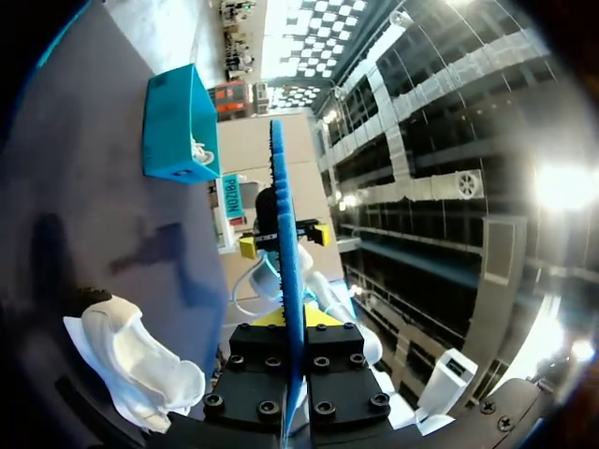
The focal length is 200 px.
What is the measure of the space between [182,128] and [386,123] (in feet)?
19.09

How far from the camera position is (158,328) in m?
0.31

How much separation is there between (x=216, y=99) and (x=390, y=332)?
8410 mm

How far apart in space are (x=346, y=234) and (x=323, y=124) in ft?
15.33

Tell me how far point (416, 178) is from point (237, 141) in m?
4.45

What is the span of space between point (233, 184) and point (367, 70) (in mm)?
5997

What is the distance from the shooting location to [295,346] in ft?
0.23

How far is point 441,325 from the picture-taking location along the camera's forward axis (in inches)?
147.82

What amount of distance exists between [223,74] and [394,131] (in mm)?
5441

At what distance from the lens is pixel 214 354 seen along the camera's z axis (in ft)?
1.92

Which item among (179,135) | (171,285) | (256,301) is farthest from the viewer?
(256,301)

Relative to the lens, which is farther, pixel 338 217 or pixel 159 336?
pixel 338 217

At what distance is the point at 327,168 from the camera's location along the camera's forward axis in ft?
25.42

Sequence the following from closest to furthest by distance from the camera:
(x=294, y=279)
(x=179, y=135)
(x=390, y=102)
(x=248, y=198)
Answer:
(x=294, y=279) < (x=179, y=135) < (x=248, y=198) < (x=390, y=102)

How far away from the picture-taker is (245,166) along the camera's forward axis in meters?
2.40

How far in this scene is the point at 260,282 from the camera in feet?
1.68

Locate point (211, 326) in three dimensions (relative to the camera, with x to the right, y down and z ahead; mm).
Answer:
(-336, 383, 657)

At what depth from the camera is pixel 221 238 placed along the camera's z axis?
1836 mm

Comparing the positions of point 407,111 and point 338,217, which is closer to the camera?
point 407,111

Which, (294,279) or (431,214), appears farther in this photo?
(431,214)

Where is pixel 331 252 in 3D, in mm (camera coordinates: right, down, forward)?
(418, 282, 2409)

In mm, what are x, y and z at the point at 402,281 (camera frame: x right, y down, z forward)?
(3158, 1560, 5218)

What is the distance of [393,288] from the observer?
5.63m
